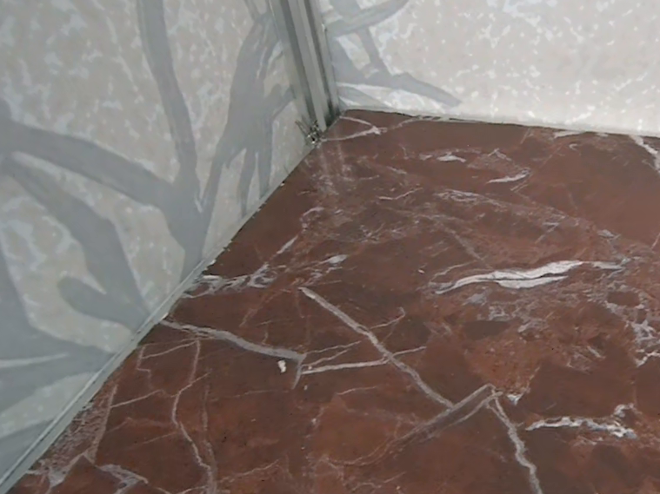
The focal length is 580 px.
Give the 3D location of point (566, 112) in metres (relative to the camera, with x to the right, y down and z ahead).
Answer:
(0.224, -0.120, 0.519)

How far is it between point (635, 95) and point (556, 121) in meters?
0.08

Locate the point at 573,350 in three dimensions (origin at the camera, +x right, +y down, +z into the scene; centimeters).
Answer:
(14.0, 5.6, 31.5)

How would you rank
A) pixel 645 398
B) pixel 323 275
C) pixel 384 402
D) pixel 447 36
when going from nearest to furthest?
1. pixel 645 398
2. pixel 384 402
3. pixel 323 275
4. pixel 447 36

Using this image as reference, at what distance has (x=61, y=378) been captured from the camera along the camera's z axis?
447 mm

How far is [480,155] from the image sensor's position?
0.48 metres

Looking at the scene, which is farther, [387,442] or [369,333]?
[369,333]

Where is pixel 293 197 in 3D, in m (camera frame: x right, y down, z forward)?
(-0.023, -0.037, 0.493)

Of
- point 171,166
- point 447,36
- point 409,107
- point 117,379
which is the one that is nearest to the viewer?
point 117,379

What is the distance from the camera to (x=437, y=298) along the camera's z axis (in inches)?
14.71

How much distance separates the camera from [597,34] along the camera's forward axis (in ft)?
1.53

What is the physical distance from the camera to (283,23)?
58.0 centimetres

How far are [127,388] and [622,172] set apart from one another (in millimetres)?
368

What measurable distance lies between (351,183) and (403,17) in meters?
0.17

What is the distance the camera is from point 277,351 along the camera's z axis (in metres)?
0.37

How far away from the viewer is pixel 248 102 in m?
0.57

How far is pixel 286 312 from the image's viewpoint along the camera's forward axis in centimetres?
39.6

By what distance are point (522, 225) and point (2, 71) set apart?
325mm

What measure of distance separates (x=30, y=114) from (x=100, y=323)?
13.9 cm

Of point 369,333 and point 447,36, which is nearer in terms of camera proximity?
point 369,333

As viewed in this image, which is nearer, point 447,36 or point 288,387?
point 288,387

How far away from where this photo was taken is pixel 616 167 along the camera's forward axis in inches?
16.98

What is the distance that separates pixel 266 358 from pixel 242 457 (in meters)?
0.06
